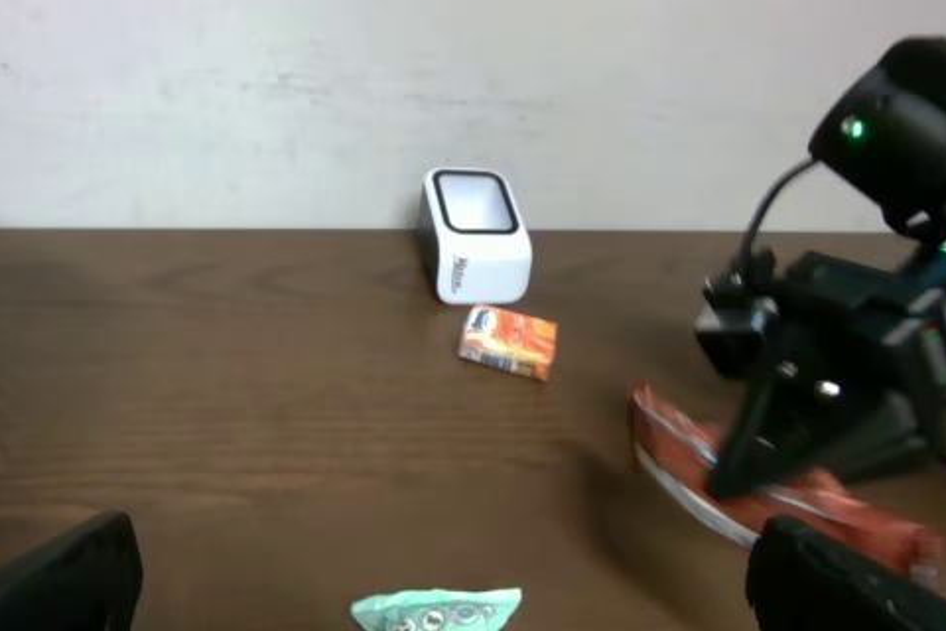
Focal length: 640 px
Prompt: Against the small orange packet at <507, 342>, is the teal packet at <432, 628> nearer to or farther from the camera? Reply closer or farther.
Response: closer

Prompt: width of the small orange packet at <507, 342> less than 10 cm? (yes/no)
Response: yes

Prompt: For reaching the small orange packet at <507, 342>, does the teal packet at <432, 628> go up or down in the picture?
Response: up

